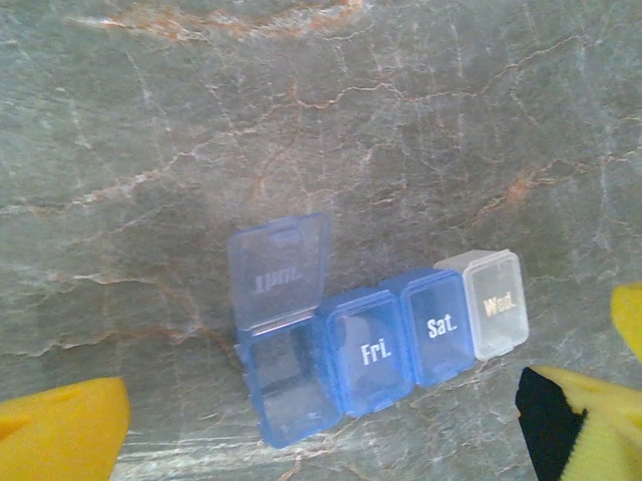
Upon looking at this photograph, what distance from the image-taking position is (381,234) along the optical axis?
16.0 cm

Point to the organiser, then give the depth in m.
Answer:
(381, 346), 0.136 m

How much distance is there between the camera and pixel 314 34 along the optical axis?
0.479 ft

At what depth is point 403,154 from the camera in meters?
0.16

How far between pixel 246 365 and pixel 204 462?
3.8 centimetres

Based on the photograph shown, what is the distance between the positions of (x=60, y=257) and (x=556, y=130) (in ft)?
0.72

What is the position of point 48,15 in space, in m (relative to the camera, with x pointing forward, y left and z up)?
(0.116, 0.079, 0.067)

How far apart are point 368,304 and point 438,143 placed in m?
0.08

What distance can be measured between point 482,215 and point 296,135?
0.09 metres

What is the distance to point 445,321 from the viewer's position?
0.15 m

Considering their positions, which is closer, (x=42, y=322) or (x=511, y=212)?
(x=42, y=322)

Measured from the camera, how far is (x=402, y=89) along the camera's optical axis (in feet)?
0.53

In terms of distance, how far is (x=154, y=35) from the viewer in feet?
0.41

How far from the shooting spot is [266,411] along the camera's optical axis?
0.451 ft

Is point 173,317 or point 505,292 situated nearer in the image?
point 173,317

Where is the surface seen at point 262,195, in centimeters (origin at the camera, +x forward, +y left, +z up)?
(14.2, 1.9, 1.6)

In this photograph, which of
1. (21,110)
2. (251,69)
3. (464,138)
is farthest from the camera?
(464,138)

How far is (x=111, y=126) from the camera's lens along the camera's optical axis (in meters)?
0.12
